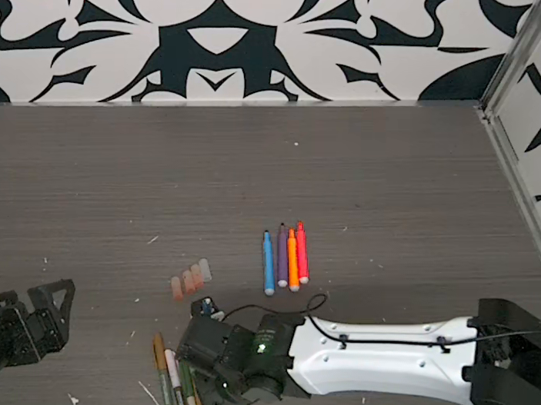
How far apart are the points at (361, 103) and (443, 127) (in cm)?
17.5
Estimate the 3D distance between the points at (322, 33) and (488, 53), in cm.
34.1
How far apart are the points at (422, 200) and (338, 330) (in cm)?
60.7
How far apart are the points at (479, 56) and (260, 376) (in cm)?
89.2
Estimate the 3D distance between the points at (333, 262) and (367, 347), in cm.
47.5
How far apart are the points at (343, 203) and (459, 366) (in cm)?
61.4
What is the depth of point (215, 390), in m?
0.75
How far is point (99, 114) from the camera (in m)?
1.26
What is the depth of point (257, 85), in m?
1.24
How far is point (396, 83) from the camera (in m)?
1.25
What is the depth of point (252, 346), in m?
0.62
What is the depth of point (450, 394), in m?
0.48
